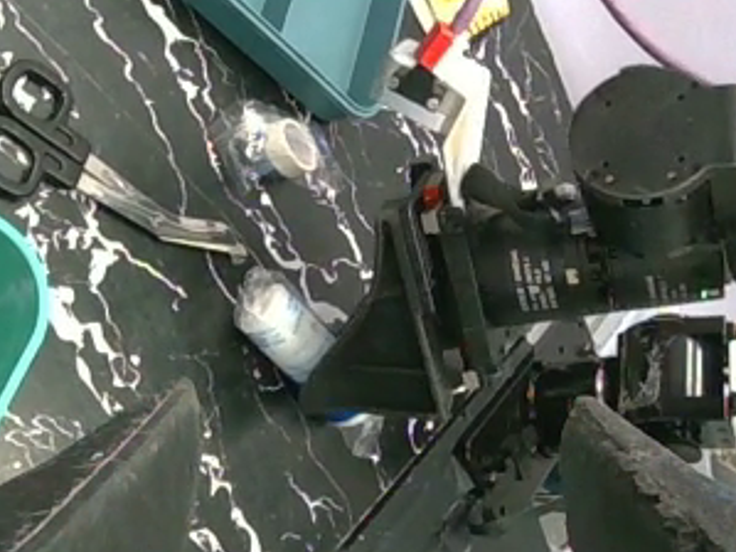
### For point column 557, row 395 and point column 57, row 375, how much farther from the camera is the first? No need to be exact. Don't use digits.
Nine inches.

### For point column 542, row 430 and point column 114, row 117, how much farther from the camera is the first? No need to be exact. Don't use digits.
Eight inches.

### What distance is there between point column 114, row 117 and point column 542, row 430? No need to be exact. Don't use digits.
Fourteen inches.

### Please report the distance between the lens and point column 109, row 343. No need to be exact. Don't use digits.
Seventeen inches.

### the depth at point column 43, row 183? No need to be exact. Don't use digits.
Sixteen inches.

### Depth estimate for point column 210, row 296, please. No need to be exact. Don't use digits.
Eighteen inches.

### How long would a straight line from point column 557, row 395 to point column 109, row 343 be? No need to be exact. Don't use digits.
Thirteen inches.

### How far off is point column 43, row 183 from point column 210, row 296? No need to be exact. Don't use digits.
Four inches.

